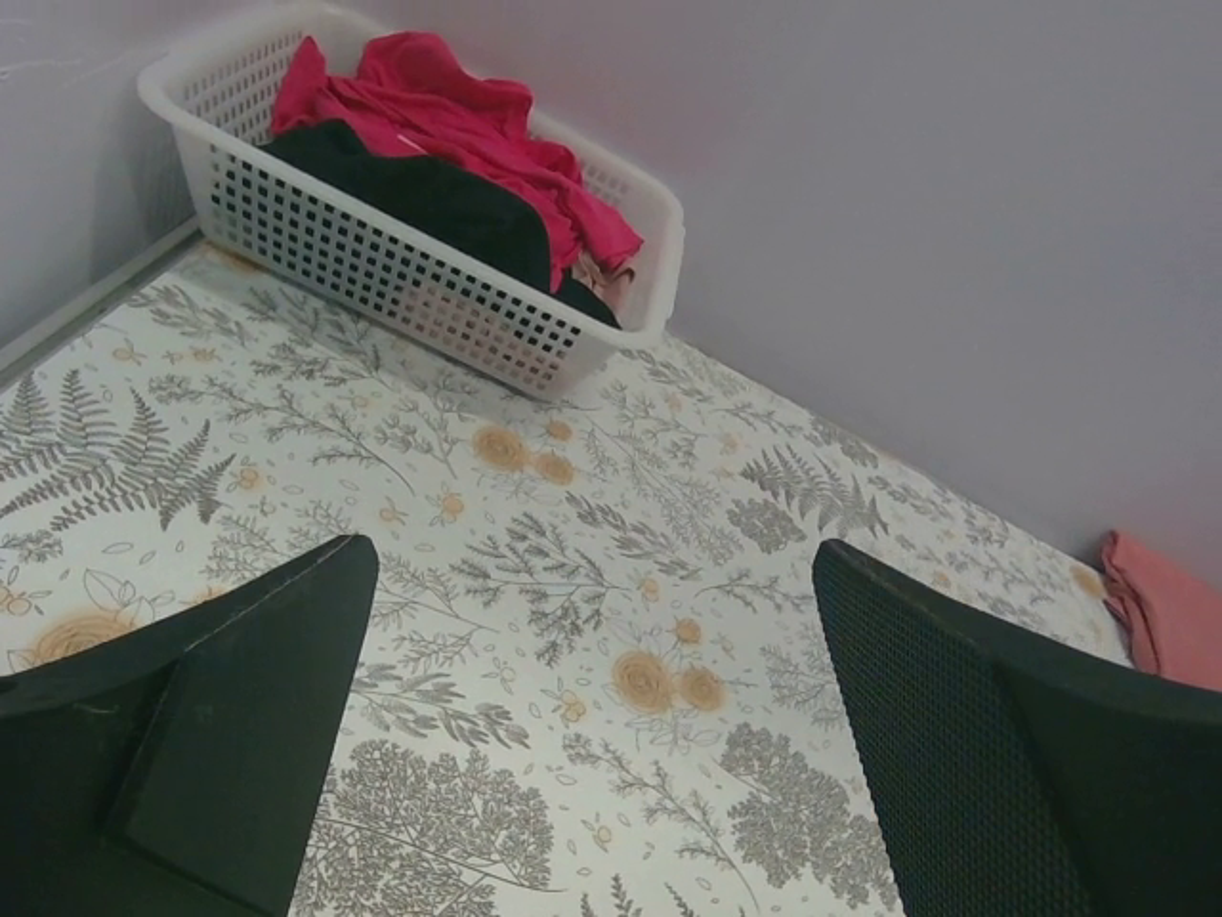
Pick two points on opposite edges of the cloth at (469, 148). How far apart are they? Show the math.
Actual span ~ 30.0 cm
Edge pixels: (296, 52), (640, 243)
Span in pixels = sqrt((640 - 296)**2 + (243 - 52)**2) = 393 px
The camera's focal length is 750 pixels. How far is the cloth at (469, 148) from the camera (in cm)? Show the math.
Depth = focal length * actual span / span in pixels = 750 * 30.0 / 393 = 57.3 cm
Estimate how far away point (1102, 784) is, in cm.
6.5
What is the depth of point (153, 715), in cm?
7.8
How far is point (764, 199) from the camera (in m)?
0.645
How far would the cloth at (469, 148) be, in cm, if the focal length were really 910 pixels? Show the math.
Depth = focal length * actual span / span in pixels = 910 * 30.0 / 393 = 69.5 cm
